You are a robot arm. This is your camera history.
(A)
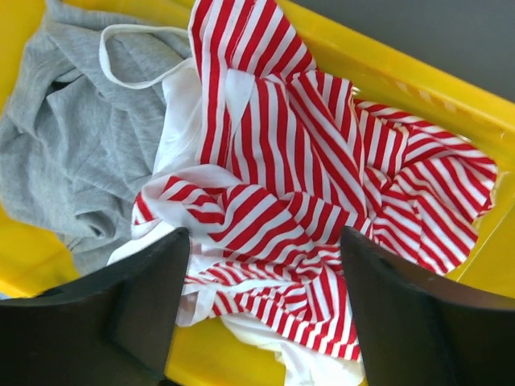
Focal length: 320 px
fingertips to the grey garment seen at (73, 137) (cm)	15.2
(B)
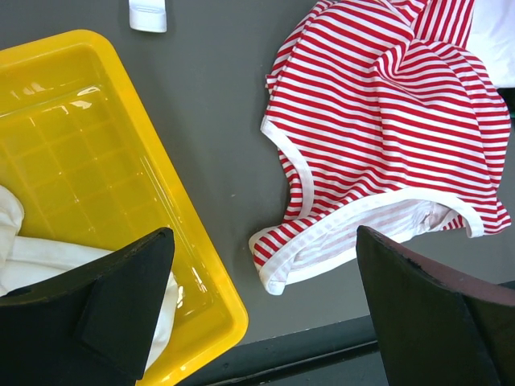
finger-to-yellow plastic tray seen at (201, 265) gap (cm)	11.2
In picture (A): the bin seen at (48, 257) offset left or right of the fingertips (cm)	left: 17.2
